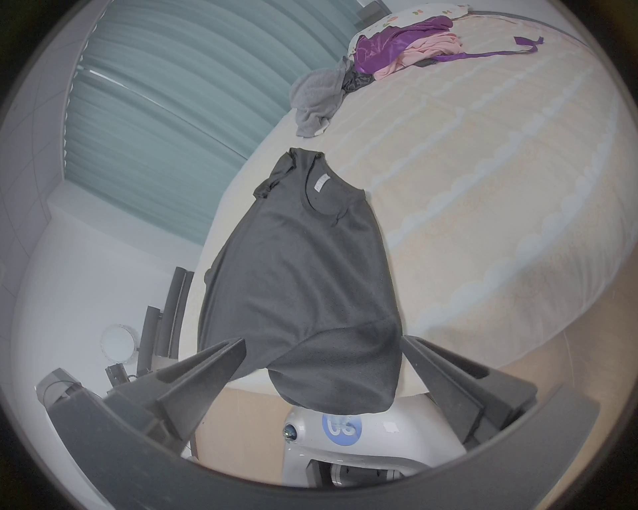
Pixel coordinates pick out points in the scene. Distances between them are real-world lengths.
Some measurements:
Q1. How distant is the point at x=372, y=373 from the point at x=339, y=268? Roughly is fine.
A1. approx. 10 centimeters

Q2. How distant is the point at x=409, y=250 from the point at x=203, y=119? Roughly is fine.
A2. approx. 187 centimeters

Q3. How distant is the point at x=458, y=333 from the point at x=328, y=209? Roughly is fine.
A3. approx. 20 centimeters

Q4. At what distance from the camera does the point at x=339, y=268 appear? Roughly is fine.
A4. approx. 18 centimeters

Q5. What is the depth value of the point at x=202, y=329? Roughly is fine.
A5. approx. 45 centimeters

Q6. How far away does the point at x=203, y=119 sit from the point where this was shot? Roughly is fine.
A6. approx. 109 centimeters

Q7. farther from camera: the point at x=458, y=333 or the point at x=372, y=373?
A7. the point at x=372, y=373

